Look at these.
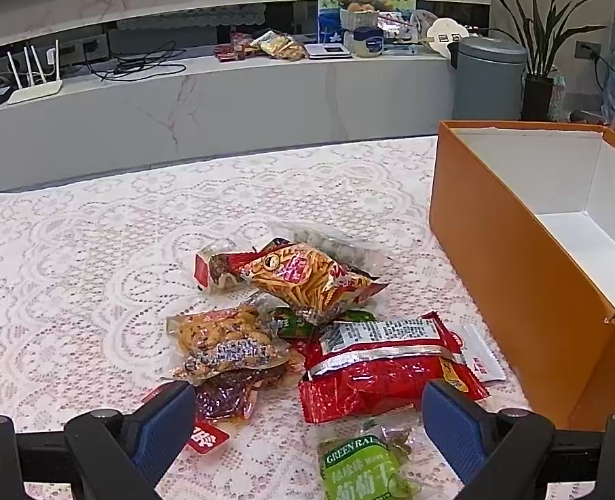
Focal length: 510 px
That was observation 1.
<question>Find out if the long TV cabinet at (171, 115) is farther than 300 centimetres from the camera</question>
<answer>No.</answer>
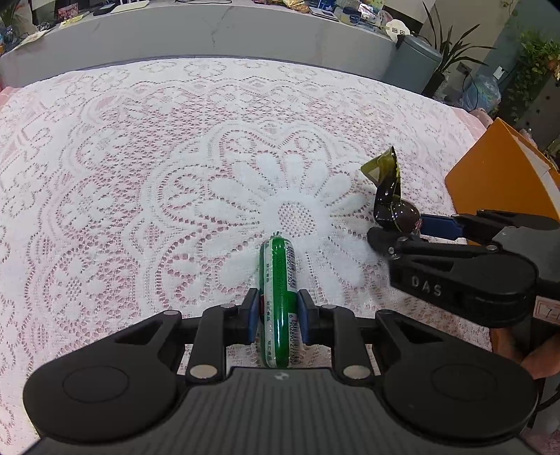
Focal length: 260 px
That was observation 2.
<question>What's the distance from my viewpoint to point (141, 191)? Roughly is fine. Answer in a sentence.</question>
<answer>In this image, the depth of point (141, 191) is roughly 19 centimetres.</answer>
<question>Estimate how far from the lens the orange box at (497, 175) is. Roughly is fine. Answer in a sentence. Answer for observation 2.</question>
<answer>Looking through the camera, the orange box at (497, 175) is about 20 centimetres away.</answer>
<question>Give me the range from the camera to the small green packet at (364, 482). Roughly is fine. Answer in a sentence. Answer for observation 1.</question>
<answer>The image puts the small green packet at (364, 482) at a depth of 25 centimetres.</answer>
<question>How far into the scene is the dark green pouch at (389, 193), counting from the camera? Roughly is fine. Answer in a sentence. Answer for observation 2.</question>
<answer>The distance between the lens and the dark green pouch at (389, 193) is 17 centimetres.</answer>
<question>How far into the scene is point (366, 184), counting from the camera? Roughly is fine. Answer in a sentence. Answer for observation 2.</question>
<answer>The distance between the camera and point (366, 184) comes out to 24 centimetres.</answer>
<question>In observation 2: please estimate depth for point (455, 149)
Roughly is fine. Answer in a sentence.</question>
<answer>The estimated depth of point (455, 149) from the camera is 34 centimetres.</answer>
